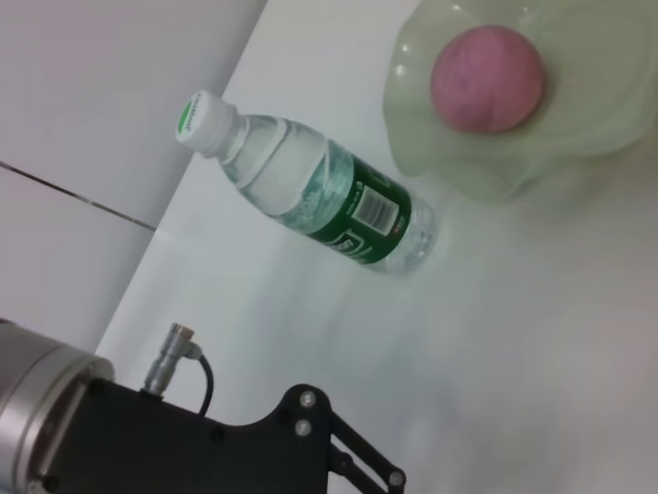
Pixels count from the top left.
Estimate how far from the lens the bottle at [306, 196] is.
38.1 cm
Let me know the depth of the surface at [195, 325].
63.1 cm
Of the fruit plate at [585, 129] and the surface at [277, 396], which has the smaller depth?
The fruit plate at [585, 129]
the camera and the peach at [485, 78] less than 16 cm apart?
No
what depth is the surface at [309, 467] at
22.5 cm
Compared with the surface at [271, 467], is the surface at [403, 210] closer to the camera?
No
